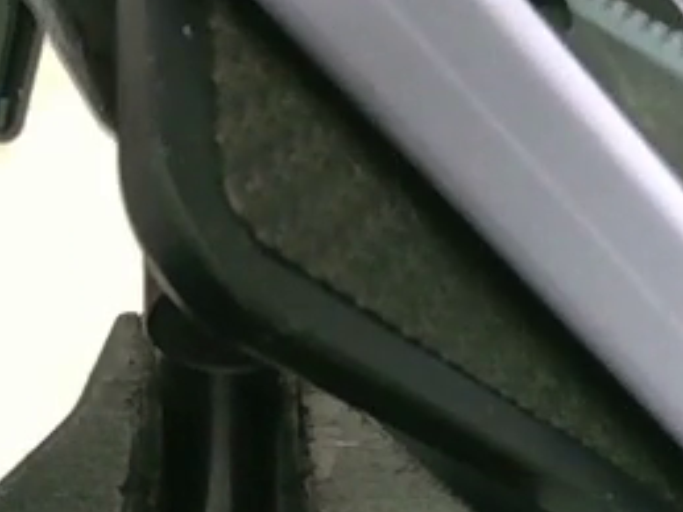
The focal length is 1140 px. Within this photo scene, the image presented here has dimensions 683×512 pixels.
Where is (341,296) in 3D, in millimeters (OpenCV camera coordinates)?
(0, 3, 78)

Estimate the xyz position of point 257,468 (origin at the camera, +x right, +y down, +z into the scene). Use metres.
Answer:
(-0.007, 0.018, 0.096)

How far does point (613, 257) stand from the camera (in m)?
0.084

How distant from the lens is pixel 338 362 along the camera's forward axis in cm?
7.8

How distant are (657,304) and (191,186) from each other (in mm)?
36

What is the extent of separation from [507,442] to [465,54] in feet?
0.096

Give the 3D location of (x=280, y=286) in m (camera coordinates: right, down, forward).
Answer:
(-0.004, 0.002, 0.075)

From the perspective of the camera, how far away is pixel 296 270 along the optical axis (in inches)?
2.99

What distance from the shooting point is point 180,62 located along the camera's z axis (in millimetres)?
76

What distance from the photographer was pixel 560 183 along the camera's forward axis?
0.266ft

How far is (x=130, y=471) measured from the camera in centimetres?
9.4

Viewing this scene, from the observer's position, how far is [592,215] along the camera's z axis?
0.082m

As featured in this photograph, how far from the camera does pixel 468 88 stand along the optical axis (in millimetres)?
78

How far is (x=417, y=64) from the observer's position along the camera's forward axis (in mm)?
77

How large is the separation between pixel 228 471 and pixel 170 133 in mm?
33
